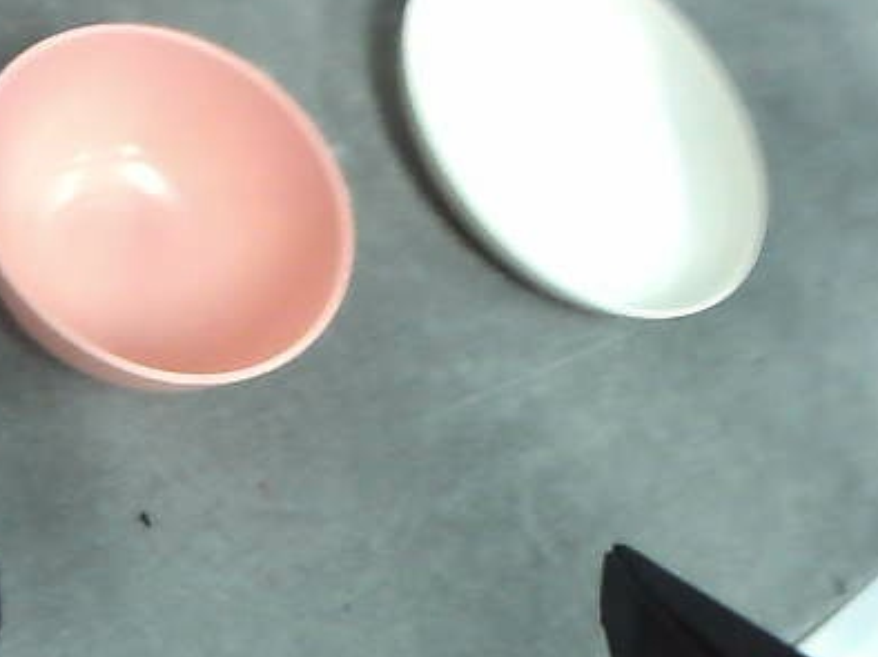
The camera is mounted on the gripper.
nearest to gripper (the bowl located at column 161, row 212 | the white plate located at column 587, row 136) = bowl
